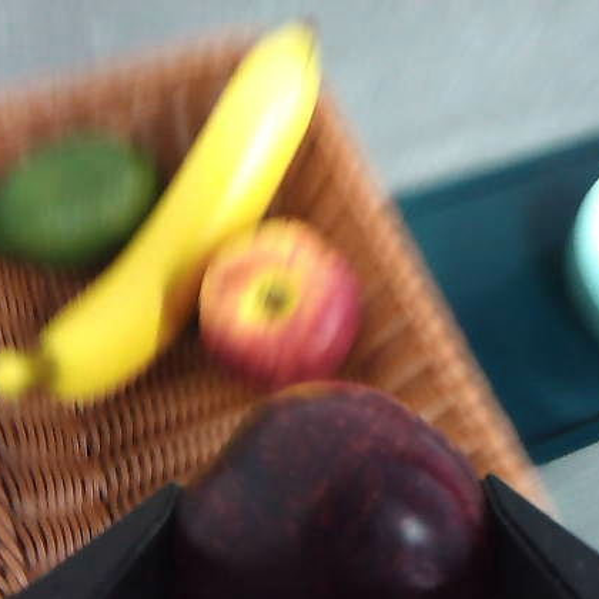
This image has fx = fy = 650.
Q: In a copy of this image mirrored top-to-bottom, is the yellow banana to the left or right of the red apple?
A: Left
Q: Panning a tight window horizontally from the yellow banana toward the plum: is that a pan to the left or right?
A: Right
Q: Would sliding the red apple leftward in the image start closing the horizontal gap to the green fruit located at (67, 200)?
A: Yes
Q: If the green fruit located at (67, 200) were in the middle of the frame, which direction, right or left, would the camera turn to put the plum there instead?
A: Right
Q: If a lamp at the camera lit two equally pale objects, which would get less light, the yellow banana or the plum?
A: The yellow banana
